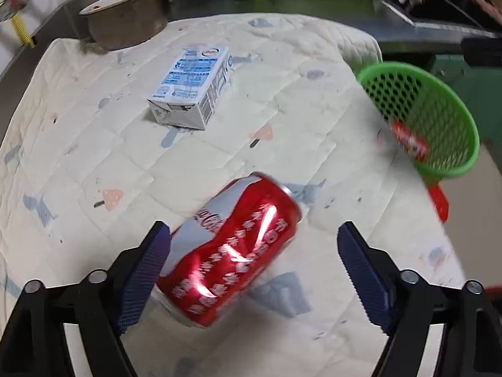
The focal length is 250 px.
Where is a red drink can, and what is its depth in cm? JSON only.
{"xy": [235, 254], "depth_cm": 14.5}
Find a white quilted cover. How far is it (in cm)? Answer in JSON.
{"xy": [67, 159], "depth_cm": 26.5}
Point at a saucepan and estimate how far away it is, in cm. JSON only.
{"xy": [124, 15], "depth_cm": 34.8}
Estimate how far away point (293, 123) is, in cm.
27.2
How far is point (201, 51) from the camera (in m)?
0.294
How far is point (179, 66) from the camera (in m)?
0.281
